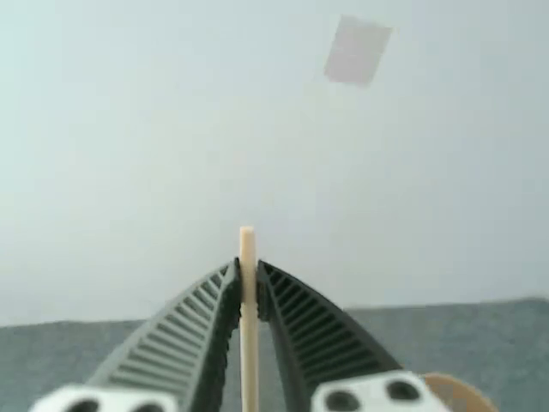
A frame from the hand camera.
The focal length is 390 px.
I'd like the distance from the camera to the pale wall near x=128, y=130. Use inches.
15.1
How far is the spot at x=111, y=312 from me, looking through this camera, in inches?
19.9
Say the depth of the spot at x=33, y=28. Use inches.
12.7
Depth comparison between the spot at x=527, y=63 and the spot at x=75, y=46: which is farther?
spot at x=527, y=63
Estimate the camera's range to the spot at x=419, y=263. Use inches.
23.0
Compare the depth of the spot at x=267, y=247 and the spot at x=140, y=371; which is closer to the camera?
spot at x=140, y=371
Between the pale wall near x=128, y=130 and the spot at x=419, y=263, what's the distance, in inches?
17.6
